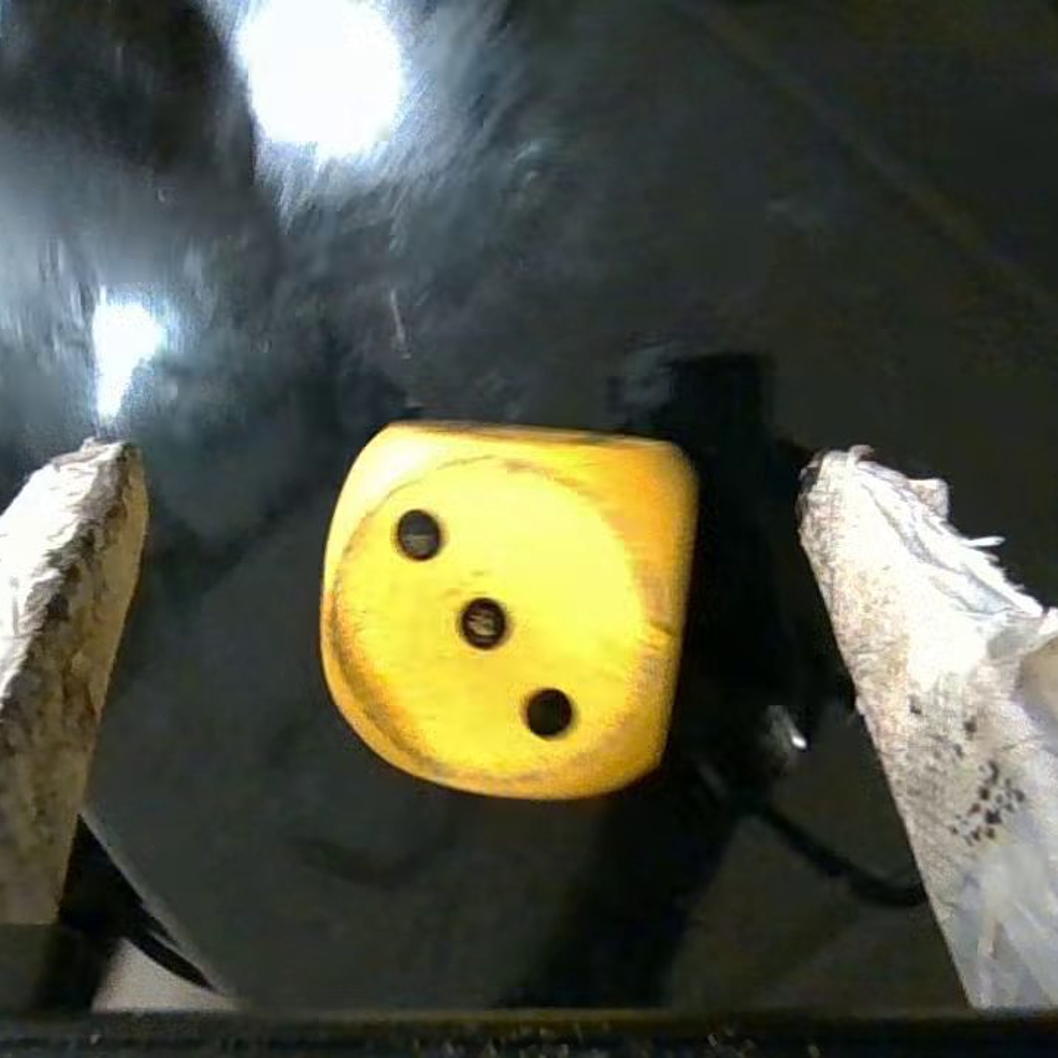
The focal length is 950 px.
Prompt: Width of the die at (x=509, y=609) please. Answer in mm. A rough figure will do. Use a full sentence.
Response: Width-wise, the die at (x=509, y=609) comes in at 47 mm.

